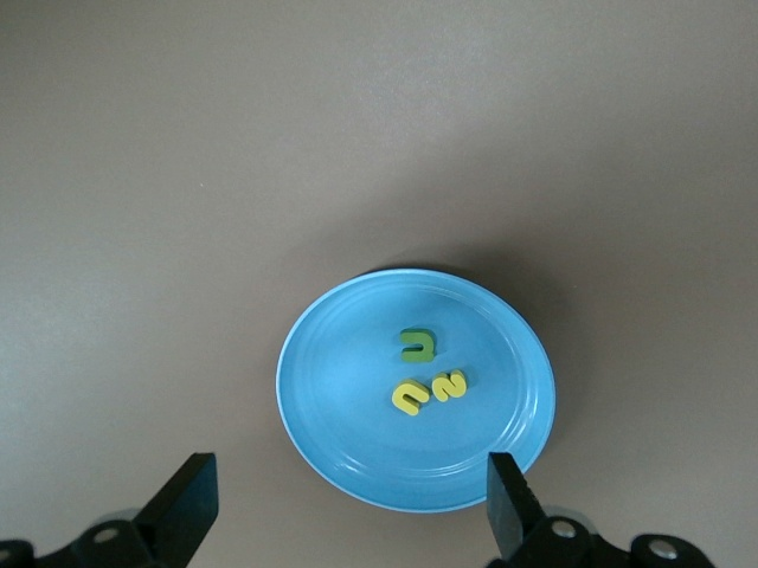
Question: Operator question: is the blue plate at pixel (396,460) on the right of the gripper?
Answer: Yes.

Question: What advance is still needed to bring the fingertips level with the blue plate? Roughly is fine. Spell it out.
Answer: Nineteen centimetres.

